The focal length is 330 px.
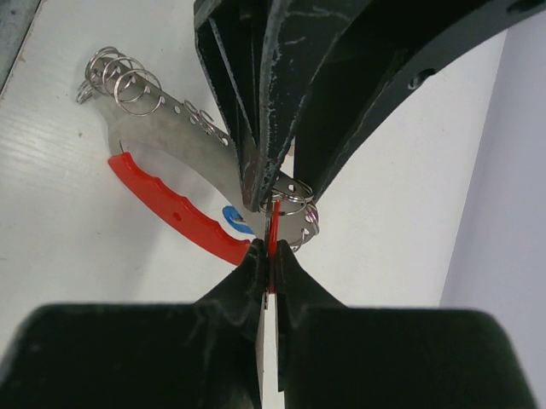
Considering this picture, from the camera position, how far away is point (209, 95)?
258 mm

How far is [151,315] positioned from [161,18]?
0.249 m

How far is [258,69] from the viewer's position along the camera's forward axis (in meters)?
0.117

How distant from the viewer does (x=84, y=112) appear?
8.03 inches

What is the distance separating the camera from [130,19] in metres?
0.214

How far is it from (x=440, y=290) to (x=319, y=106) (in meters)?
0.607

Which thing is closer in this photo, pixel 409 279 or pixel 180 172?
pixel 180 172

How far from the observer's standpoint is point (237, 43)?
4.56 inches

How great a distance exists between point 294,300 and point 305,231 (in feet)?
0.256

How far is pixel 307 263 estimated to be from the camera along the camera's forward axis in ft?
1.185

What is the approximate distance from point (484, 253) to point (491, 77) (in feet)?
1.181

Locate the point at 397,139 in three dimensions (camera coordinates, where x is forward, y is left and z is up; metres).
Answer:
(0.453, -0.169, 0.093)

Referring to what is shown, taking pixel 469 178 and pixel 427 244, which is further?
pixel 469 178

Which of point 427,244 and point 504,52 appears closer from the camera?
point 427,244

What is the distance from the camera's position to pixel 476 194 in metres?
0.664

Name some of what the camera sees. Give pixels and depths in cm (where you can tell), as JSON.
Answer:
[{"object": "red-tagged key", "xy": [274, 223], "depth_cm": 13.4}, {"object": "keyring", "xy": [171, 203]}]

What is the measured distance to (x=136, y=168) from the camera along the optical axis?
213mm

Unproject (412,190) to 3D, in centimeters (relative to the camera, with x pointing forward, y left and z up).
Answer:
(50.0, -20.9, 2.5)
